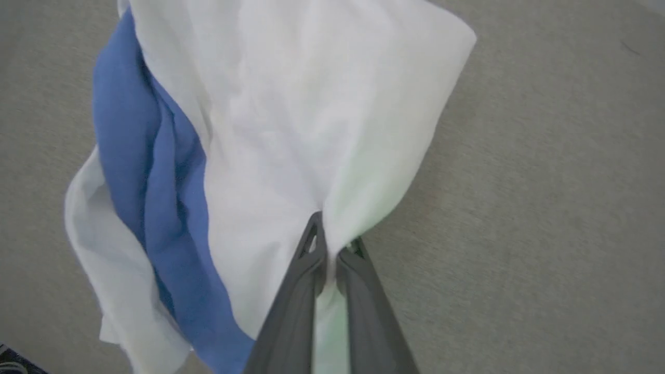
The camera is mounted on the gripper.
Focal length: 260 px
- true distance point (594, 274) to point (226, 64): 25 cm.
- measured depth of point (68, 72): 18 cm.
- more distant of point (226, 64) / point (59, 220): Point (59, 220).
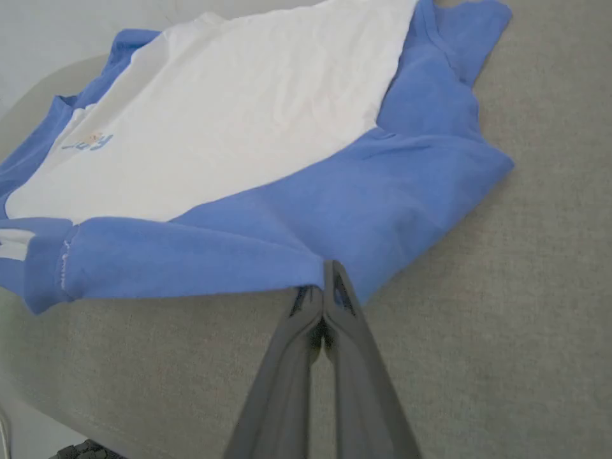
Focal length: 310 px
- true distance point (418, 39) to point (239, 153): 19 cm.
- measured depth of point (418, 39): 27 cm.
- more distant of point (274, 197) / point (574, 294): Point (274, 197).
